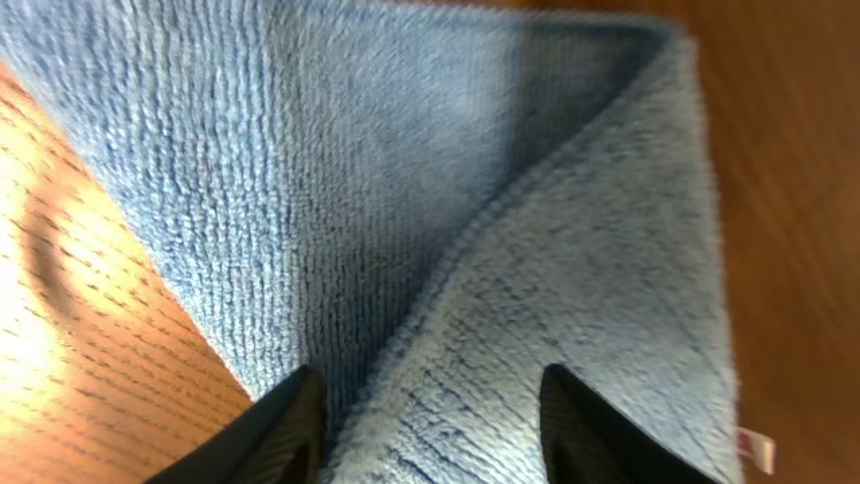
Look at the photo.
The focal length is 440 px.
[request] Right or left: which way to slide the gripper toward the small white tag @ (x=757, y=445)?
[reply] right
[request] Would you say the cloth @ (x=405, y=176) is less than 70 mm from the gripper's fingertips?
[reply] yes
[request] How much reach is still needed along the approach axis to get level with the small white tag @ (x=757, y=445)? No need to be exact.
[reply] approx. 6 cm
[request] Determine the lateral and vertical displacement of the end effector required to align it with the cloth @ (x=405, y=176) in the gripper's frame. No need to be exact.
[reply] 1 cm left, 4 cm up
